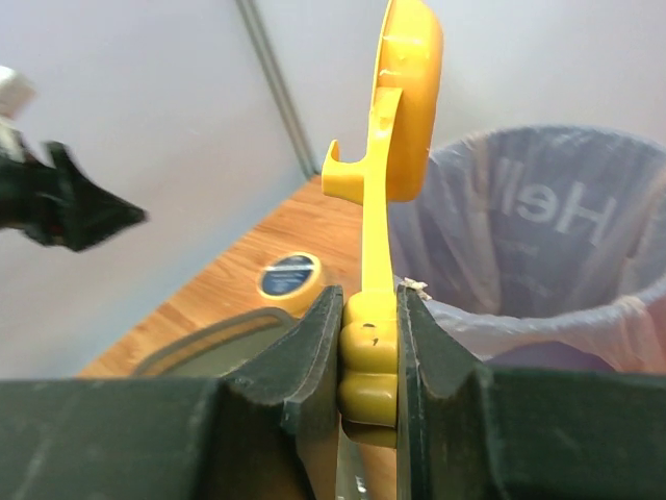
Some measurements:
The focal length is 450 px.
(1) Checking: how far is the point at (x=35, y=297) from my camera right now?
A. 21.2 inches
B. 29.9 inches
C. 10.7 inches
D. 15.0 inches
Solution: B
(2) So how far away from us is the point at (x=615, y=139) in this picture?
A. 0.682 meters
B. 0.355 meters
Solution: B
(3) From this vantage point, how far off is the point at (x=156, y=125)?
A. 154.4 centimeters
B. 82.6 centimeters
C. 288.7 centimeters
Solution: B
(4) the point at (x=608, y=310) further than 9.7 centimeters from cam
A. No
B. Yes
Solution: B
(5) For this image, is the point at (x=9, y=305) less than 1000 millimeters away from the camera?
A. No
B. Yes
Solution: B
